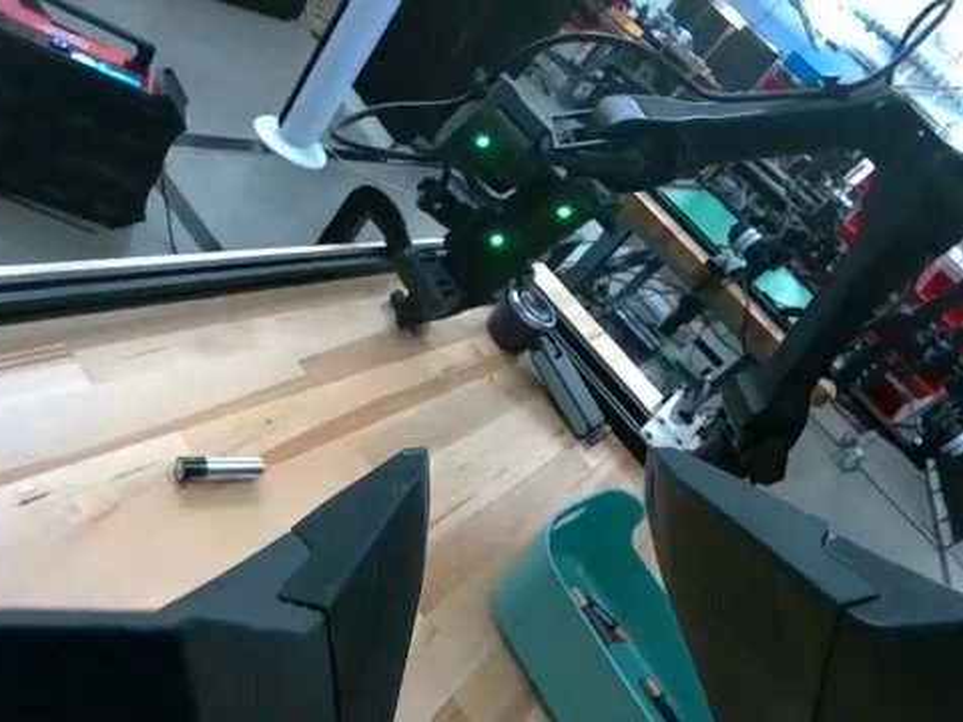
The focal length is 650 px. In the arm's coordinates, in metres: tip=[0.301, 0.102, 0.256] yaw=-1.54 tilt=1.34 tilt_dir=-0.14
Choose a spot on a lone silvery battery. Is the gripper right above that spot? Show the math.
Lone silvery battery: at (219, 472)
Where the gripper would land: below the image
Error right in the image: about -0.022 m
Error up in the image: about 0.200 m
Image right, in the arm's axes = (cos(yaw), sin(yaw)) = (cos(-1.54), sin(-1.54)) = (0.031, -1.000)
Image up, in the arm's axes = (-sin(yaw), cos(yaw)) = (1.000, 0.031)
Move = error right * image right + error up * image up = -0.022 * (0.031, -1.000) + 0.200 * (1.000, 0.031) = (0.199, 0.028) m
Goal = tip + move = (0.301, 0.102) + (0.199, 0.028) = (0.500, 0.130) m
Distance to move = sqrt(0.199^2 + 0.028^2) = 0.201 m
Lined up (within 0.02 m)? 0.201 >= 0.02, so no
